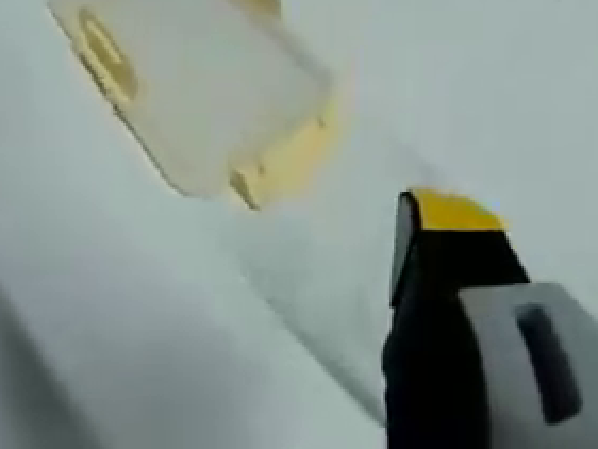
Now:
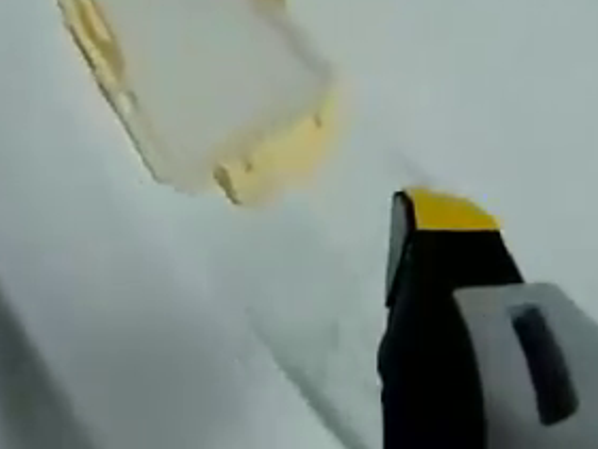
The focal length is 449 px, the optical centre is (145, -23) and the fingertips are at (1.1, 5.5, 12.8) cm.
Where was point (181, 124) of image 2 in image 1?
[195, 137]
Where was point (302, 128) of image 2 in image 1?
[306, 130]
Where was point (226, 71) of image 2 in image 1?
[232, 84]
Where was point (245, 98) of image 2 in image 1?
[252, 108]
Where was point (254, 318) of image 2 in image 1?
[273, 310]
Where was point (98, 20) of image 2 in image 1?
[110, 45]
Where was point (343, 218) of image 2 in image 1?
[354, 214]
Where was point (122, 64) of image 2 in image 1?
[136, 86]
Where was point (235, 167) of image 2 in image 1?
[250, 172]
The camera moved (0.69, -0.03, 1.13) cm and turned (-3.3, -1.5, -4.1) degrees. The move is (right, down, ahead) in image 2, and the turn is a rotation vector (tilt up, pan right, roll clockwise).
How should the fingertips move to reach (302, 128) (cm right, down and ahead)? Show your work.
Match in image 1: (306, 130)
Lens distortion: too large to triangulate
Depth ~ 20.2 cm
Right of the camera ~ 7.7 cm
Down from the camera ~ 7.4 cm
Offset = (right, down, depth) - fingertips = (7.7, 7.4, 20.2) - (1.1, 5.5, 12.8) = (6.6, 1.9, 7.4) cm
Between the fingers? no
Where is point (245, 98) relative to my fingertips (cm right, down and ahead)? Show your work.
Match in image 1: (252, 108)
Lens distortion: small
With the camera's turn undone = (252, 108) rotated by (3.3, 1.5, 4.1) degrees = (254, 89)
Parallax in x = 254 - 245 = 9 px, too small to triangulate
Depth ~ 21.5 cm
Right of the camera ~ 5.0 cm
Down from the camera ~ 6.1 cm
Offset = (right, down, depth) - fingertips = (5.0, 6.1, 21.5) - (1.1, 5.5, 12.8) = (3.9, 0.6, 8.7) cm
Between the fingers? no
